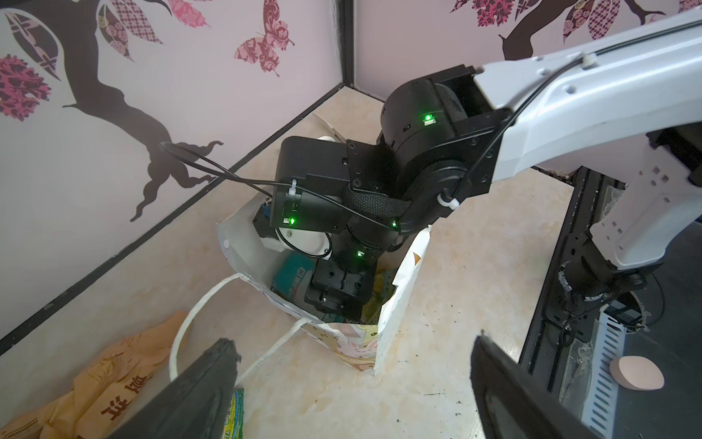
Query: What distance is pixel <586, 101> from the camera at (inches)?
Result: 5.8 in or so.
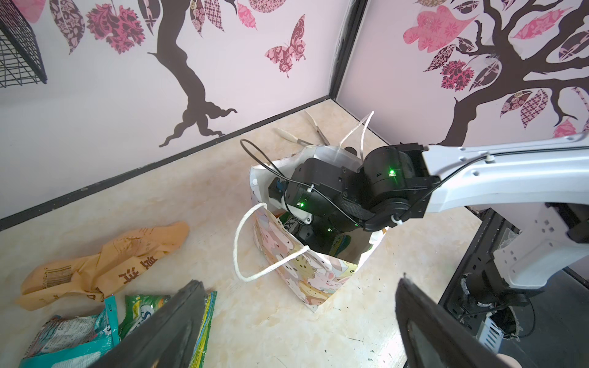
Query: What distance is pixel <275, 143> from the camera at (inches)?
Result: 28.2 in or so.
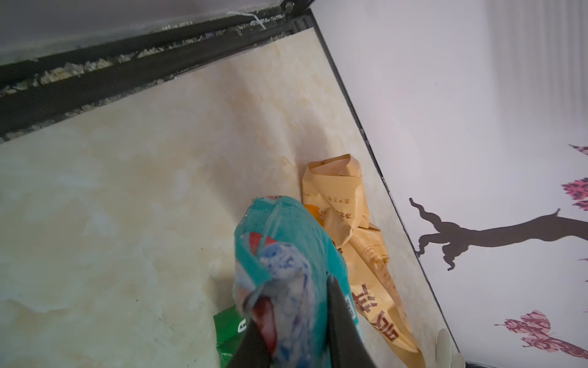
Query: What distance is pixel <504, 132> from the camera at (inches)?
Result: 13.5 in or so.
